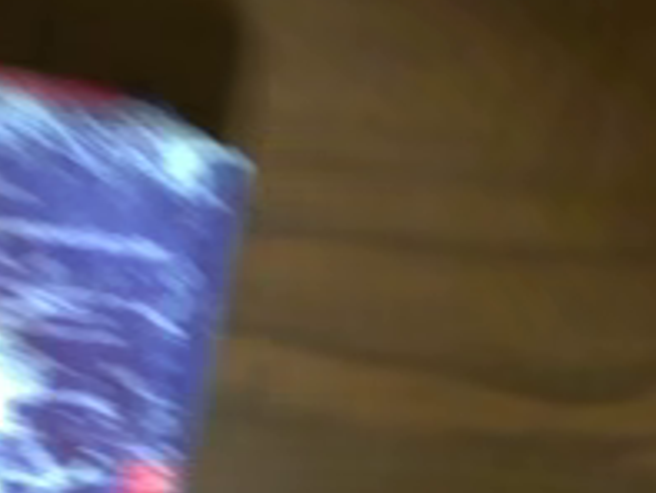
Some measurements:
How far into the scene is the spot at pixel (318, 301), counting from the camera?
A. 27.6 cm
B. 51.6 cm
A
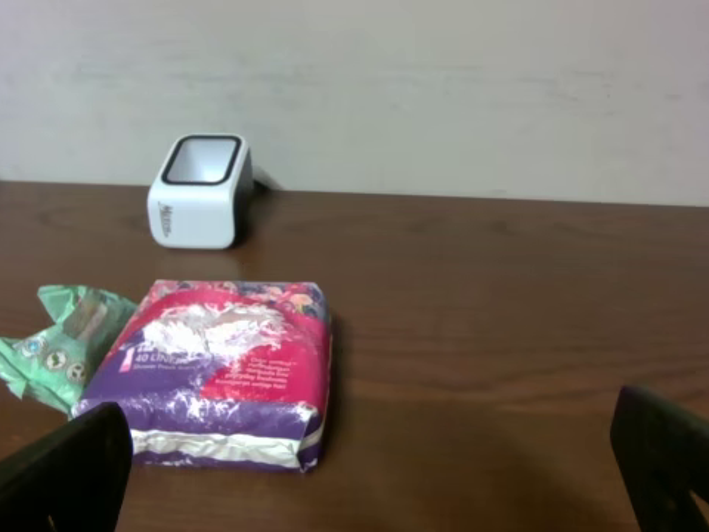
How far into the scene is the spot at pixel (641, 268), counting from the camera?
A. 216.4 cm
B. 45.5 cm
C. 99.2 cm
B
